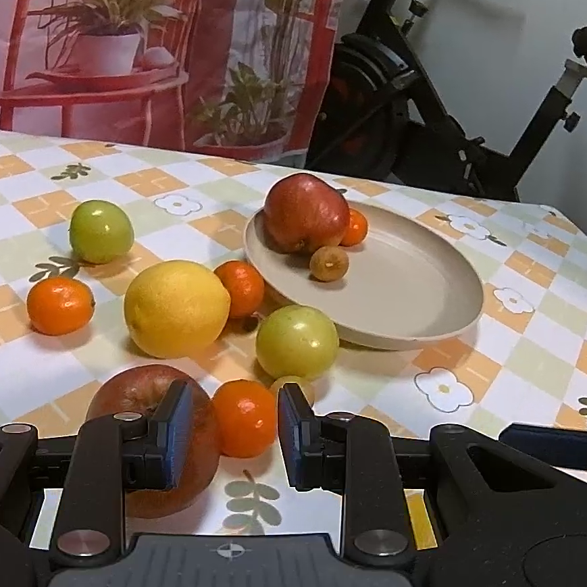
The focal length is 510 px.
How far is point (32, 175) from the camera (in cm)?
47.2
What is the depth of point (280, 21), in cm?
114.8
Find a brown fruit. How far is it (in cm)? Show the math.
Pixel: (307, 216)
Edges: (263, 213), (348, 213)
Apparent span = 348 − 263 = 85 px
Actual span ≈ 6.7 cm
Depth = focal length × actual span ÷ apparent span = 510 × 6.7 ÷ 85 = 40.2 cm
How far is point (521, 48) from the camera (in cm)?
123.9
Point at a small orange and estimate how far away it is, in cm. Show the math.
Pixel: (59, 304)
Edges: (27, 312), (93, 297)
Apparent span = √((93 − 27)² + (312 − 297)²) = 68 px
Actual span ≈ 4.0 cm
Depth = focal length × actual span ÷ apparent span = 510 × 4.0 ÷ 68 = 30.0 cm
